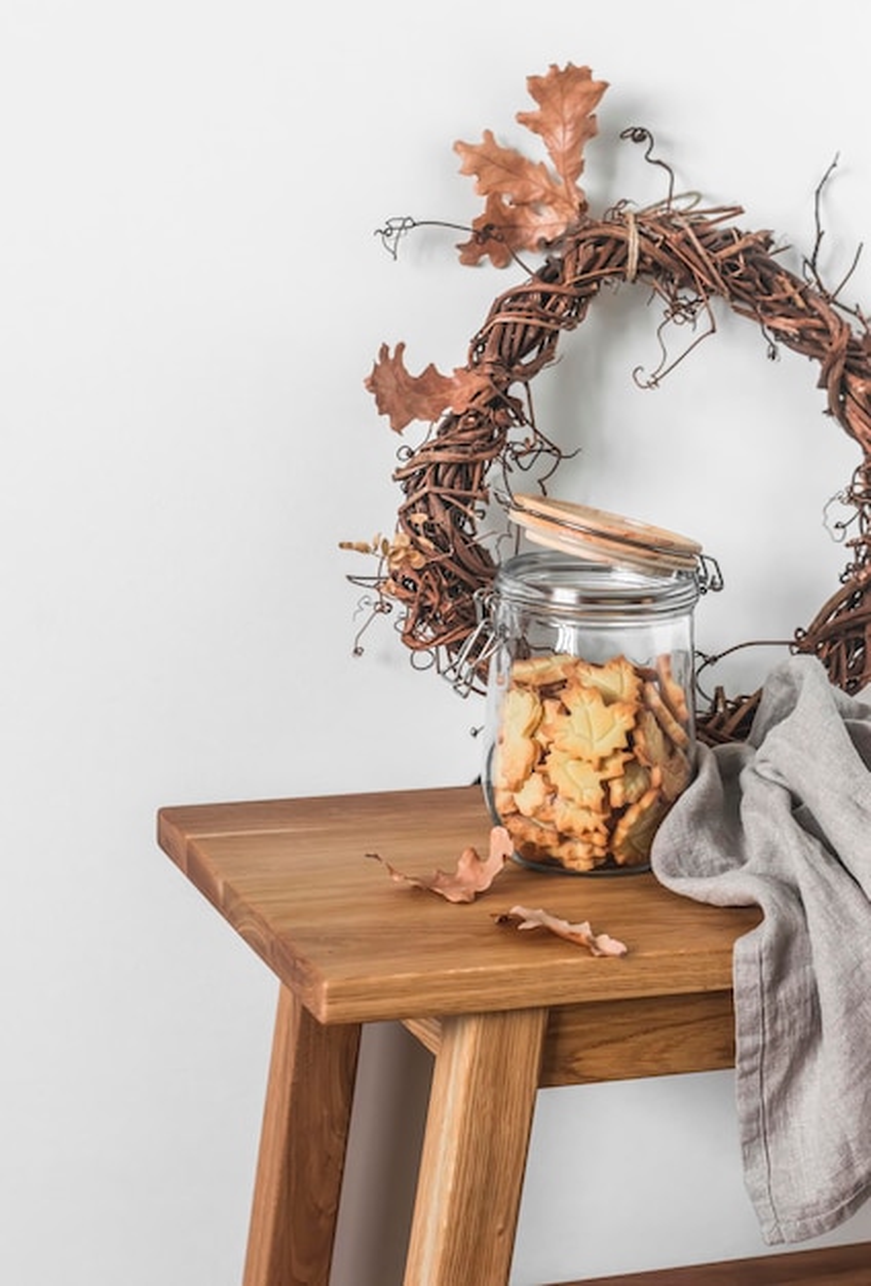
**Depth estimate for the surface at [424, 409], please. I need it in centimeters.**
153.3 cm.

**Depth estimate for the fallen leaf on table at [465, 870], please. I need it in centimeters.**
138.4 cm.

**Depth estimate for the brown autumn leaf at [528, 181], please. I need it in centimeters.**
157.7 cm.

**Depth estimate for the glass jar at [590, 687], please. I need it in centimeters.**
141.6 cm.

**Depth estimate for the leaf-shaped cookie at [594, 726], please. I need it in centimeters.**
140.2 cm.

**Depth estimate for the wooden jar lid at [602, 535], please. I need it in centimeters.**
143.9 cm.

